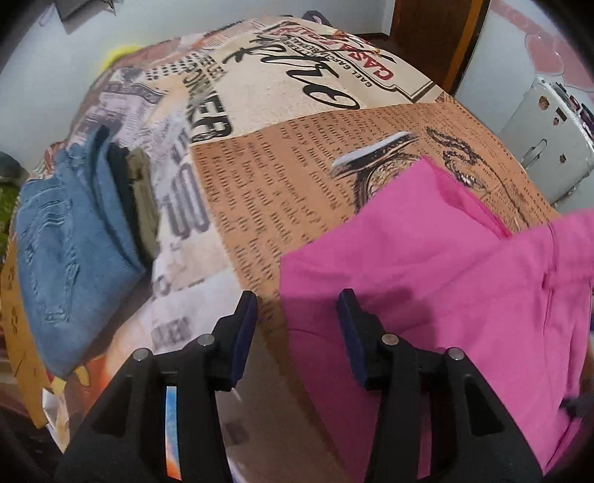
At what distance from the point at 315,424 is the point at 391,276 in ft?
0.31

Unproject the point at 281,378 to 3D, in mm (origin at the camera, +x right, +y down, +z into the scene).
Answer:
(-8, 73, 104)

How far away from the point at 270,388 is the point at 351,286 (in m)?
0.07

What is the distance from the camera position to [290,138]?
0.19 meters

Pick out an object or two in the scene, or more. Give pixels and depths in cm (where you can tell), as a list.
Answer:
- white appliance (550, 123)
- printed bedspread (260, 193): 16.8 cm

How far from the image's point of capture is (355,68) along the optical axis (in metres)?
0.24

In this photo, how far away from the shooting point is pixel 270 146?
182 millimetres

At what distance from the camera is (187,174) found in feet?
0.52

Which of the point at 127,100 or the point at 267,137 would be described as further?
the point at 127,100

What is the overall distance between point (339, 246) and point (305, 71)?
21.8 cm

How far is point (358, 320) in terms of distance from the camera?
0.09 metres

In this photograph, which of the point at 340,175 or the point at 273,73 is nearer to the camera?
the point at 340,175

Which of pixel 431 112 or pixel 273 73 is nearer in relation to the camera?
pixel 273 73

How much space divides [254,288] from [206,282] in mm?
32

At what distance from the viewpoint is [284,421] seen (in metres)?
0.09

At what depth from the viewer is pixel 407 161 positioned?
0.19m

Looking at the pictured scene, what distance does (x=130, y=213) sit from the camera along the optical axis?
17.7 centimetres

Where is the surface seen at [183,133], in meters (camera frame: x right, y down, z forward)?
(-0.111, -0.102, 0.185)
